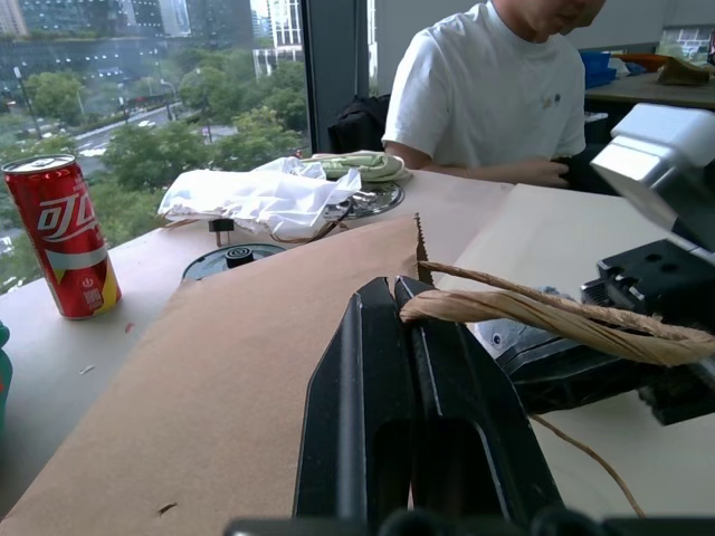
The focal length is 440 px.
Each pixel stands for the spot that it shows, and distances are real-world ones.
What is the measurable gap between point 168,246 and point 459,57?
2.219ft

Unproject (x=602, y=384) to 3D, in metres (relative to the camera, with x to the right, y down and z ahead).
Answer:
(0.090, 0.040, 0.160)

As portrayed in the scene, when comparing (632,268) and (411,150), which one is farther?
(411,150)

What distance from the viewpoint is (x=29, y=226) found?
1.181 feet

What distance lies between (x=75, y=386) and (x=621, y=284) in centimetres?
36.6

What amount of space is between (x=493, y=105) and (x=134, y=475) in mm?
925

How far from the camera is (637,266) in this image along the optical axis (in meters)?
0.169

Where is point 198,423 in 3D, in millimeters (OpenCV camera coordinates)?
(-53, 50, 150)

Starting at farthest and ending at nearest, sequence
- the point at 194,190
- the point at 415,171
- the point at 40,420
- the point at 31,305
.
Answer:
the point at 415,171 → the point at 194,190 → the point at 31,305 → the point at 40,420

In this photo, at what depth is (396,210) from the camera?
2.013 feet

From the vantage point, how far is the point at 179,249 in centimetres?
51.5

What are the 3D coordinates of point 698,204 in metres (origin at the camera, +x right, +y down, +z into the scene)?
(0.106, -0.022, 0.135)

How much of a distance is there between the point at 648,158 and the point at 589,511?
0.630ft

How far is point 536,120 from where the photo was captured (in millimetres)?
917

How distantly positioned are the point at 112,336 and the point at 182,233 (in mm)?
195

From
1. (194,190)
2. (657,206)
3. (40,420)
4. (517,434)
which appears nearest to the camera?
(517,434)

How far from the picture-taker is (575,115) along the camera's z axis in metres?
0.949

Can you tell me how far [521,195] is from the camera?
66.1 centimetres

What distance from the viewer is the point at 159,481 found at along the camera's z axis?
13.6 cm

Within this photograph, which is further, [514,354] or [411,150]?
[411,150]

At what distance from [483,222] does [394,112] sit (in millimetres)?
417

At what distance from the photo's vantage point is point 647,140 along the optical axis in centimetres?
13.9

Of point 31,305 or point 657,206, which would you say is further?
point 31,305
